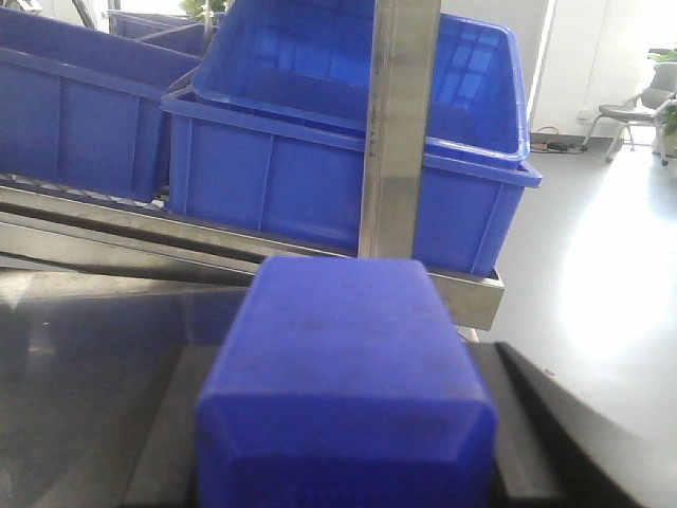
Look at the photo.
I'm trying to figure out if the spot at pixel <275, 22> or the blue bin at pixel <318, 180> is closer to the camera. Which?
the blue bin at pixel <318, 180>
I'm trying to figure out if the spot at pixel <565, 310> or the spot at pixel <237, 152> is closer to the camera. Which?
the spot at pixel <237, 152>
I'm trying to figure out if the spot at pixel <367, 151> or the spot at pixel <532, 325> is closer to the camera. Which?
the spot at pixel <367, 151>
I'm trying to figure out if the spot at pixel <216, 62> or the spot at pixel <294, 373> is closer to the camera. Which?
the spot at pixel <294, 373>
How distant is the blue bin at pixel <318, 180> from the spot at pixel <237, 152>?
4.2 inches
